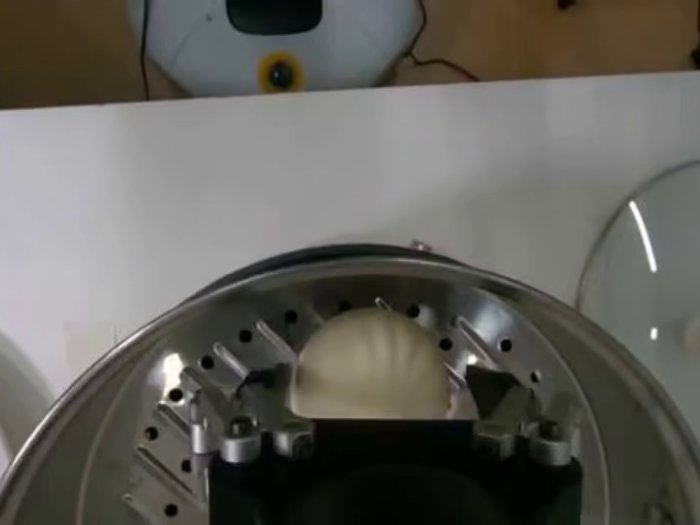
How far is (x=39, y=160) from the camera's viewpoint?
35.8 cm

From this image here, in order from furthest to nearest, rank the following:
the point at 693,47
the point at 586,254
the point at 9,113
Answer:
the point at 693,47 > the point at 586,254 > the point at 9,113

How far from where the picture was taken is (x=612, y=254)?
0.407 meters

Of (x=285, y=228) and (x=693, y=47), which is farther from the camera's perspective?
(x=693, y=47)

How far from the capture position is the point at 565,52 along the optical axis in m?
1.147

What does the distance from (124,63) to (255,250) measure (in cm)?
90.2

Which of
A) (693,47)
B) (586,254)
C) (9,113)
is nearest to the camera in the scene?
(9,113)

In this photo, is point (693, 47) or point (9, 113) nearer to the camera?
point (9, 113)

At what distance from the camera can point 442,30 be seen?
1113 mm

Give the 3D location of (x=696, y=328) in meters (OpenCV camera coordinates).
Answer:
(0.314, 0.060, 0.414)

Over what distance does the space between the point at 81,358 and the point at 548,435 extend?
0.354 meters

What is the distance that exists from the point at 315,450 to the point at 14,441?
0.350m

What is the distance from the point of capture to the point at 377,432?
15.4 centimetres

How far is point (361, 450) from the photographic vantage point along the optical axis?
148 millimetres

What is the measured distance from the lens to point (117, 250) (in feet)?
1.205

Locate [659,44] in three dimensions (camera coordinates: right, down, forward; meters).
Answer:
(0.787, -0.552, 1.166)

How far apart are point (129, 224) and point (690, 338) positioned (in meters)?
0.496

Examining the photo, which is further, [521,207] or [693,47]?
[693,47]

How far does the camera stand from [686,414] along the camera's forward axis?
42.0 centimetres

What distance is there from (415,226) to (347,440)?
0.865 feet

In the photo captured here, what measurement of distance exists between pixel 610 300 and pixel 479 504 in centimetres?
34.8

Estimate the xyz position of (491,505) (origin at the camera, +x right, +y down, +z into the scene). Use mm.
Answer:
(38, 65, 124)

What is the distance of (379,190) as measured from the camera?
0.388 meters
